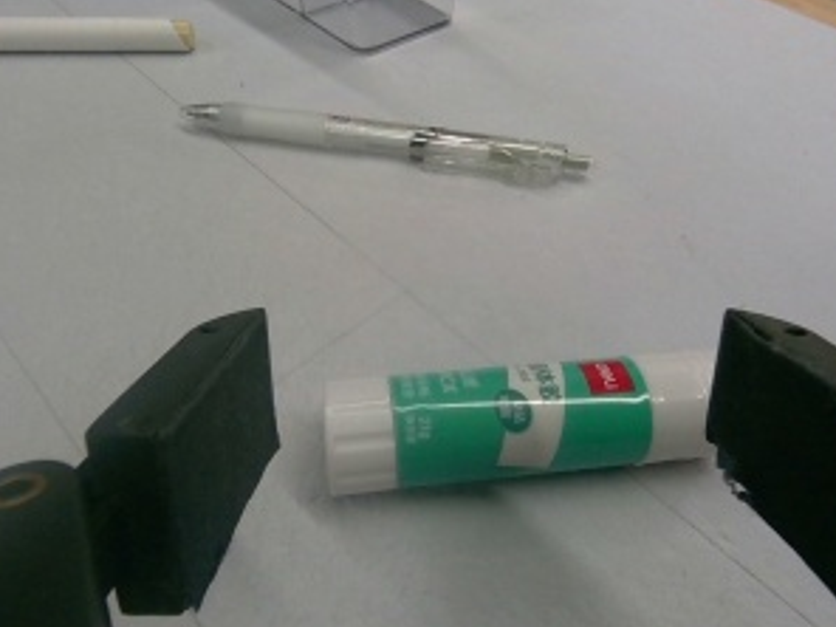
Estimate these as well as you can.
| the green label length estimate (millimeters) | 57 |
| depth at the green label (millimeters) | 132 |
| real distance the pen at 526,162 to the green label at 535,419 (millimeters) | 118 |
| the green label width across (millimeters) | 24 |
